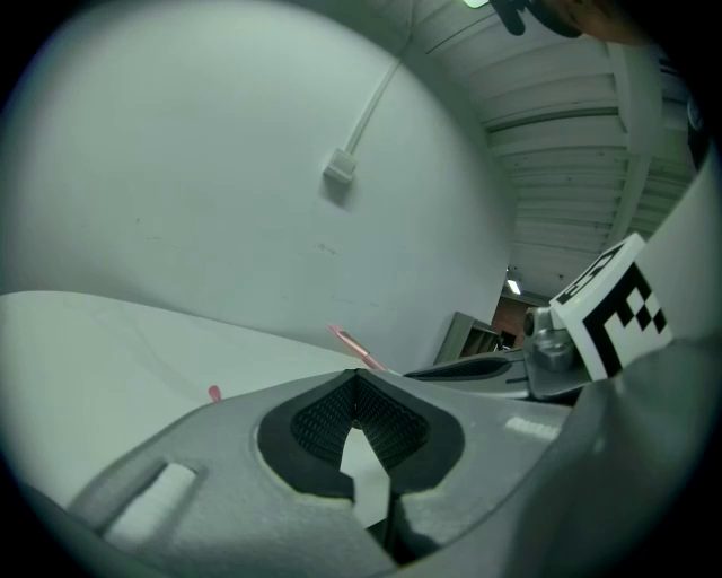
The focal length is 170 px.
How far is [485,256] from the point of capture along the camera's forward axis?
117.1cm

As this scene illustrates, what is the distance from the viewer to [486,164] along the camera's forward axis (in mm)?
992

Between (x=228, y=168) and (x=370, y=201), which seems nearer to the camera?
(x=228, y=168)

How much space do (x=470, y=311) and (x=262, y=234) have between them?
1442 millimetres

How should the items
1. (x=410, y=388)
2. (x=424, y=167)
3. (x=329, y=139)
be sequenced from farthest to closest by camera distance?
(x=424, y=167) > (x=329, y=139) > (x=410, y=388)

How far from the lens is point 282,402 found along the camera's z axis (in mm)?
61

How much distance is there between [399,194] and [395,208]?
6.6 centimetres

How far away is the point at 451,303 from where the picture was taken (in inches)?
39.99

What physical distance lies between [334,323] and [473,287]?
3.578ft

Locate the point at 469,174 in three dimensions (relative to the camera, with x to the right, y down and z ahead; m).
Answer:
(0.732, -0.739, 0.882)

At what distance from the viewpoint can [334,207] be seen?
0.530 m

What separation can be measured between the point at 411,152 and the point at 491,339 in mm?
1577

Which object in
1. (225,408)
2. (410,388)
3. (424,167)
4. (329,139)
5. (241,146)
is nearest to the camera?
(225,408)

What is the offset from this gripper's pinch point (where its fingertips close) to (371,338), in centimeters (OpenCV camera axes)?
(5.1, 17.3, 62.0)

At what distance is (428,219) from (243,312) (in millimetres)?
847

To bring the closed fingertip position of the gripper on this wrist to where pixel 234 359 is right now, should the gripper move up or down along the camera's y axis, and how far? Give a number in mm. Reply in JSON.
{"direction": "down", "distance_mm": 112}

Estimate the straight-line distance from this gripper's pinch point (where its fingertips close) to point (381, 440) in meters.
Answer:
0.048

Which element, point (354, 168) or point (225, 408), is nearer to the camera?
point (225, 408)

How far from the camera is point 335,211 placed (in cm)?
53.5

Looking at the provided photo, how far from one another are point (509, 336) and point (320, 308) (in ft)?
22.279

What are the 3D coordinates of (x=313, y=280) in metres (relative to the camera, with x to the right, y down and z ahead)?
(-0.149, -0.020, 0.550)

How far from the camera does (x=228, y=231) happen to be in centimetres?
39.7

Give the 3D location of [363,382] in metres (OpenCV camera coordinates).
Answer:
(0.003, 0.057, 0.093)

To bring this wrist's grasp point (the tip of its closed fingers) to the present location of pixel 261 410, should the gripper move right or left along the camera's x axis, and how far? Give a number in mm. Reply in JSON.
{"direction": "left", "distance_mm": 46}

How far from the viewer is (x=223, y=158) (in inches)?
13.20

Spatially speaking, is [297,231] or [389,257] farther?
[389,257]

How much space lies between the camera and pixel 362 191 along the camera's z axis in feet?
1.851
